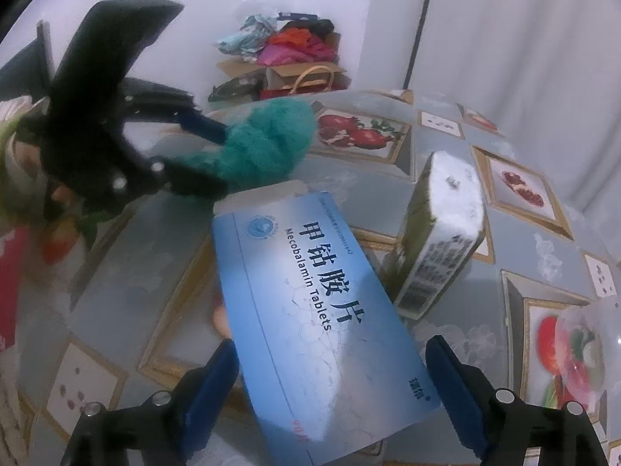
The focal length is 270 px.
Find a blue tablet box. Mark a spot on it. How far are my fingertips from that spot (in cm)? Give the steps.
Where the fingertips would meet: pixel (338, 348), depth ≈ 12.9 cm
Blue tablet box: pixel (319, 331), depth ≈ 10.9 cm
Ahead = object depth − fingertip depth = 10.9 − 12.9 = -2.0 cm
Right of the fingertips ≈ -0.8 cm
Down from the fingertips ≈ -1.3 cm
Straight-line distance = √(ahead² + right² + down²) = √((-2.0)² + (-0.8)² + (-1.3)²) = 2.5 cm
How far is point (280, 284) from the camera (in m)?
0.119
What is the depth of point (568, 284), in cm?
18.1
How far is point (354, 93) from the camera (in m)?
0.338
